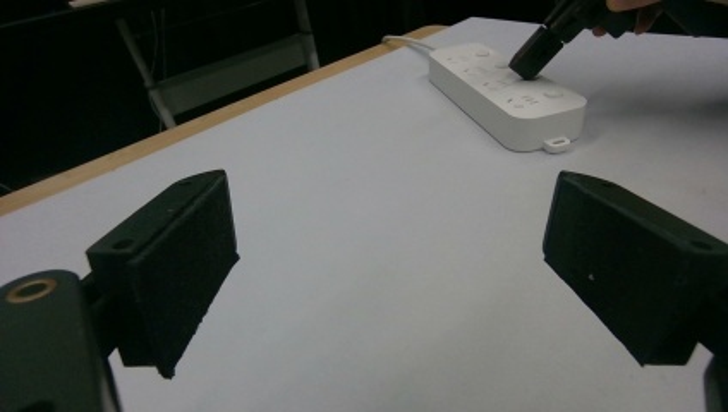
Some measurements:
The point at (122, 208) is at a depth of 33.1 cm.
The depth of the strip at (515, 103) is 31.2 cm.
The estimated depth of the point at (485, 110) from the camera is 33.6 cm.
Measured point to point, the point at (4, 278) and the strip at (515, 103) are 42.3 cm apart.
Out of the point at (538, 347) and the point at (110, 119), closest to the camera is the point at (538, 347).
In camera coordinates, the point at (670, 71) has a depth of 38.8 cm.
The actual distance between the point at (586, 311) and the point at (485, 110) is close to 20.3 cm.
The depth of the point at (4, 278) is 27.8 cm.
